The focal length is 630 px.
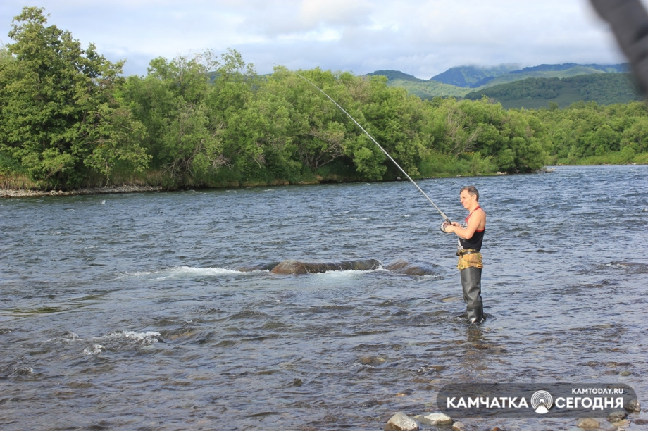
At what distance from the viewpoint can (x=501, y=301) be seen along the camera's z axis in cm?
1010

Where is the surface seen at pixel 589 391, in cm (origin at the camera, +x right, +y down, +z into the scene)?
(258, 171, 613)

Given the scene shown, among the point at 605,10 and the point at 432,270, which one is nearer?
the point at 605,10

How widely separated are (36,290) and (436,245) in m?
9.93

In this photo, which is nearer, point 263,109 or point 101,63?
point 101,63

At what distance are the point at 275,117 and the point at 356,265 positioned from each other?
4390 centimetres

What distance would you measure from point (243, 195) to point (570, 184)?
2292cm

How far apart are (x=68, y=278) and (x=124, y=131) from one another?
112ft

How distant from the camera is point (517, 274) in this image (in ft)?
40.7

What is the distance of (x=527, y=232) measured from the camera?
18719 millimetres

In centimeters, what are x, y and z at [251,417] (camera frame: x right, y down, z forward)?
(-67, 188, 586)

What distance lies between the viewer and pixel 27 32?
41.5m

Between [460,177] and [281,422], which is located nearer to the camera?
[281,422]

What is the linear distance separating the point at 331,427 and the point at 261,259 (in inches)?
396

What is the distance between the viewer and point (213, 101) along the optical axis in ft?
185

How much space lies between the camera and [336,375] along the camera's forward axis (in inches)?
273

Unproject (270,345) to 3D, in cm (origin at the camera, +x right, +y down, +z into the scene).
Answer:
(-69, 167, 816)

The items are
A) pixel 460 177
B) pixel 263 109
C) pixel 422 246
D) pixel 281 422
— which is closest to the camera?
pixel 281 422

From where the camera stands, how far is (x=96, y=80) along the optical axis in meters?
44.5

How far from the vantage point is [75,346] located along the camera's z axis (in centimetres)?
814

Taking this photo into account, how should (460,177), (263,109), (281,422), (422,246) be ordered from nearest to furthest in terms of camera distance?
(281,422) < (422,246) < (263,109) < (460,177)

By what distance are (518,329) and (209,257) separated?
9.52 m

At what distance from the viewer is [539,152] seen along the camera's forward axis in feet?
261
